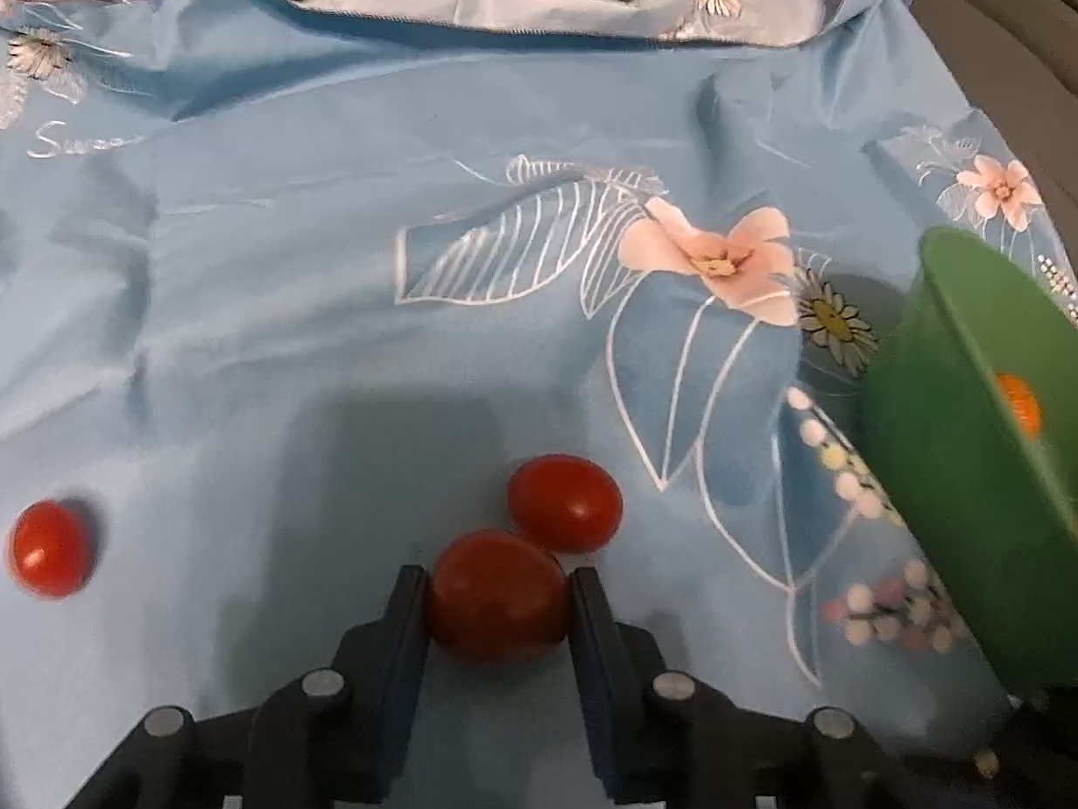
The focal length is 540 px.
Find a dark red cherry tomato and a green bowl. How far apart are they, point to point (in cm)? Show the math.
Dark red cherry tomato: pixel (564, 502), depth ≈ 13.4 cm
Green bowl: pixel (939, 403), depth ≈ 11.7 cm
Gap in the image plane ≈ 11.3 cm
Depth gap = 13.4 − 11.7 = 1.7 cm
Distance = √(gap in the image plane² + depth gap²) = √(11.3² + 1.7²) = 11.4 cm
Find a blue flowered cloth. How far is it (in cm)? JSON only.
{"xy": [228, 269], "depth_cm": 16.2}
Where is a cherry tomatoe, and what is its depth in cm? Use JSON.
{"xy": [48, 546], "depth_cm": 10.4}
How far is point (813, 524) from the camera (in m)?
0.138
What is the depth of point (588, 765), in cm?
11.5
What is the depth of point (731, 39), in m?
0.371
